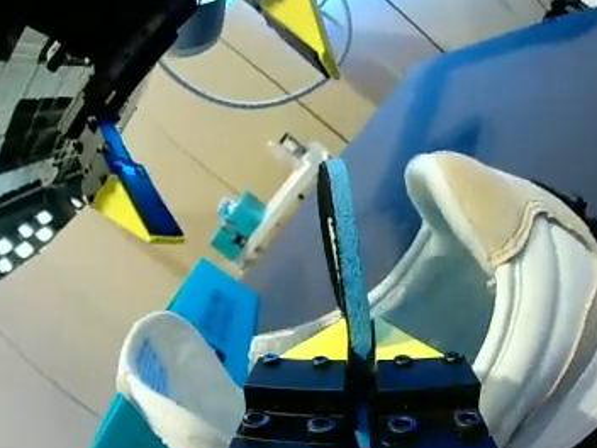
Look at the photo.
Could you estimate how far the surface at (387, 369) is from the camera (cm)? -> 8.2 cm
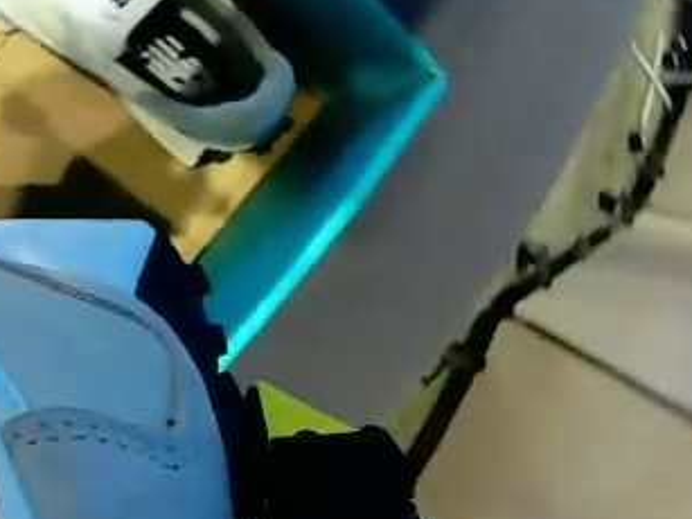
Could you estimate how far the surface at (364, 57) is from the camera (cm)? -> 24.6 cm
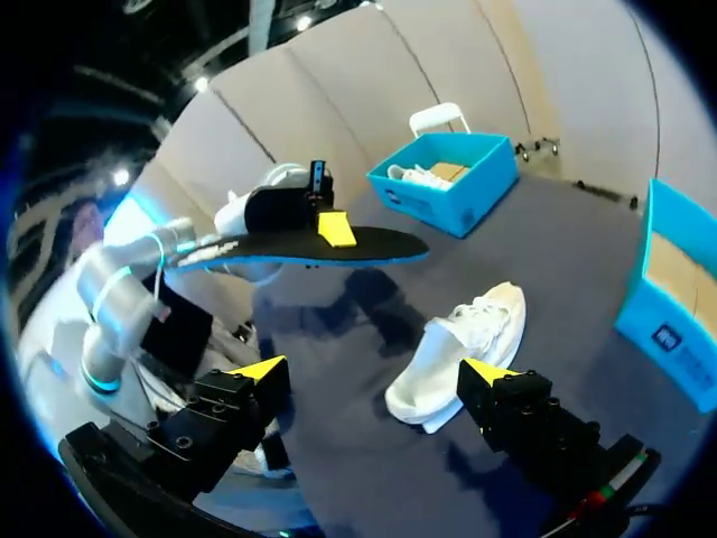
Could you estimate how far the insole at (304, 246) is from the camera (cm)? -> 18.7 cm
